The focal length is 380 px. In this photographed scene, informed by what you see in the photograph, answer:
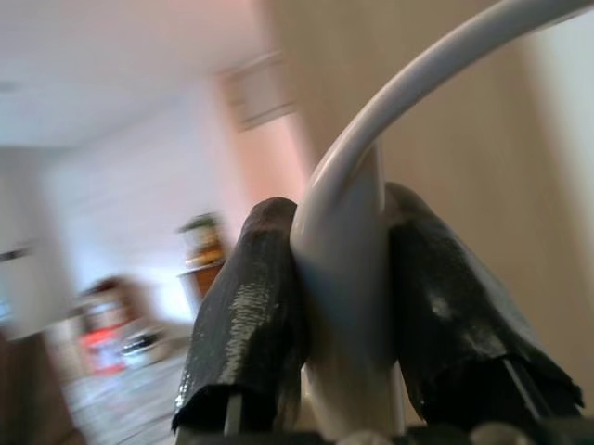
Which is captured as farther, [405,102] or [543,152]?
[543,152]

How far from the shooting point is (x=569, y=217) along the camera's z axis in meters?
0.734

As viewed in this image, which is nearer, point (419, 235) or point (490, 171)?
point (419, 235)

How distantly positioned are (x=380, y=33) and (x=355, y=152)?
786 millimetres

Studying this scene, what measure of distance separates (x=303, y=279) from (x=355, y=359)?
0.067ft

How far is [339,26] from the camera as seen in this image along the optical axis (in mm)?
770

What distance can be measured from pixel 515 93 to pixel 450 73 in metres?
0.792

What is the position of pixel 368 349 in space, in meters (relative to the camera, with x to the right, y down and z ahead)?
(0.014, 0.026, 0.073)

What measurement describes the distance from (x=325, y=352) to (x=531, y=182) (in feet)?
2.660

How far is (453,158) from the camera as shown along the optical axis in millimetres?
757

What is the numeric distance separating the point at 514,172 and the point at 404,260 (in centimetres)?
79.3

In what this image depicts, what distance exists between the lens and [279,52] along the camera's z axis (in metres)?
0.829

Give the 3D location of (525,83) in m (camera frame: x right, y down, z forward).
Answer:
(0.428, -0.251, 0.712)

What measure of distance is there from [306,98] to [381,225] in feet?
2.621

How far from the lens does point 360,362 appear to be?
0.243 feet

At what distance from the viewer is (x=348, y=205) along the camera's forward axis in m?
0.063

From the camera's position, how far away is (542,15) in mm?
64

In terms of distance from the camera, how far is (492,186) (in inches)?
29.69

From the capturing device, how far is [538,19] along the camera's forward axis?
64 millimetres

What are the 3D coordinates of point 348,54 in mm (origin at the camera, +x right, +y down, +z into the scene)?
(103, -335, 776)

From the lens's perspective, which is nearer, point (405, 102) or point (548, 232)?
point (405, 102)
